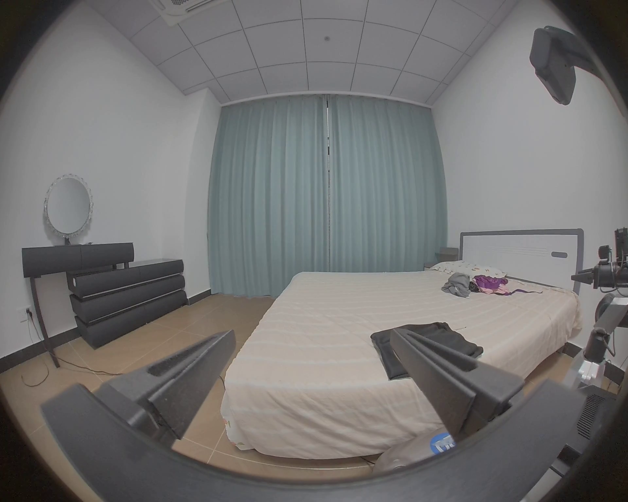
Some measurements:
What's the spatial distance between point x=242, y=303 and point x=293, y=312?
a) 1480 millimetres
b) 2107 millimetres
a
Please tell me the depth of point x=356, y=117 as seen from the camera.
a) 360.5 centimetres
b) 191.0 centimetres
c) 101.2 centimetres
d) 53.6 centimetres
b
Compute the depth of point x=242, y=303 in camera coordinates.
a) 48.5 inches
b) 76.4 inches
b
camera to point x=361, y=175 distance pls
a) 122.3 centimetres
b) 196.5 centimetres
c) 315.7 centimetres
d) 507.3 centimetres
b
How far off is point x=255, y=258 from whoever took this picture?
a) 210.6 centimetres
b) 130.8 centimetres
a
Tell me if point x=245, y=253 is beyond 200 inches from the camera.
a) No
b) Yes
a
